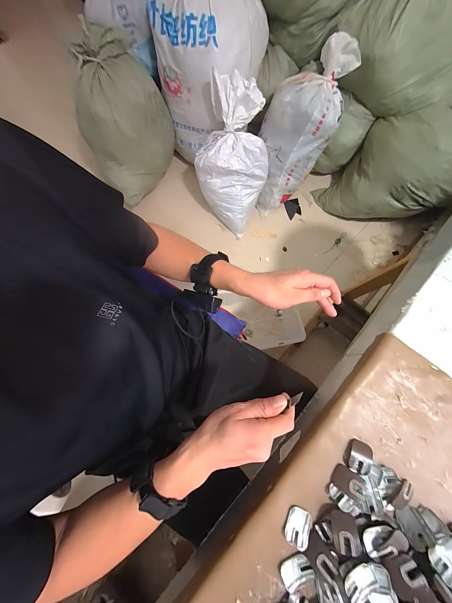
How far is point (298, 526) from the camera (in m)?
0.271
